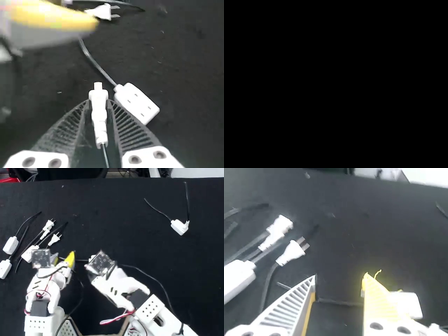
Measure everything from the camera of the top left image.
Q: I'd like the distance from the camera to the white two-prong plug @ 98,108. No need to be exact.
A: Its depth is about 123 mm.
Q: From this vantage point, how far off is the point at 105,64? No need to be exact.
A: The camera is 222 mm from the point at 105,64.
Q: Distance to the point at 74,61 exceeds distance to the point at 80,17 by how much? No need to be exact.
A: 115 mm farther.
